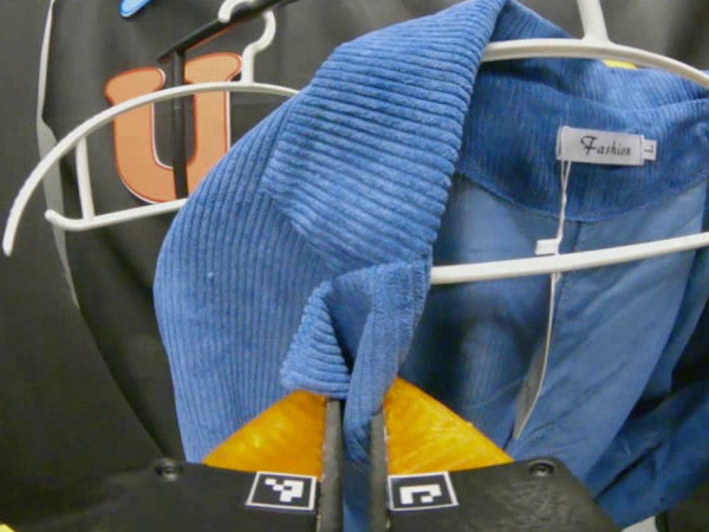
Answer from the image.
camera depth of the surface at (149, 2) = 43.1 centimeters
camera depth of the surface at (407, 127) = 9.5 centimeters
camera depth of the surface at (412, 218) = 9.7 centimeters
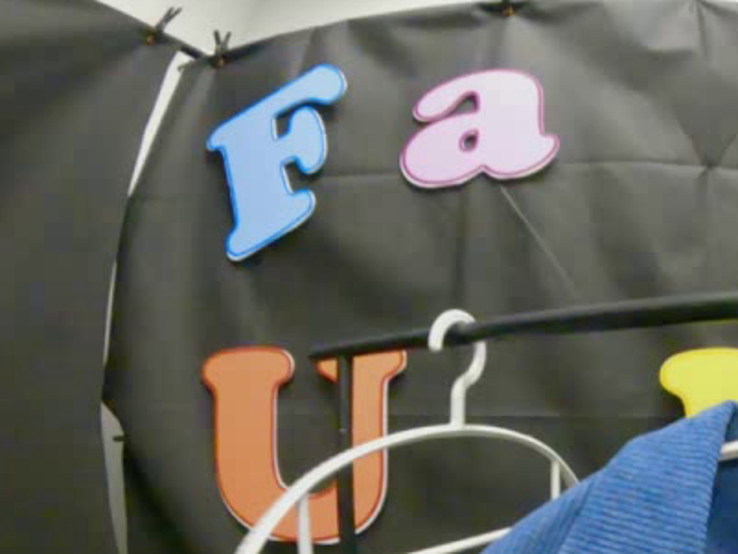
camera depth of the surface at (663, 87) = 70.1 centimeters
camera depth of the surface at (681, 392) = 56.1 centimeters
camera depth of the surface at (302, 317) = 75.6 centimeters
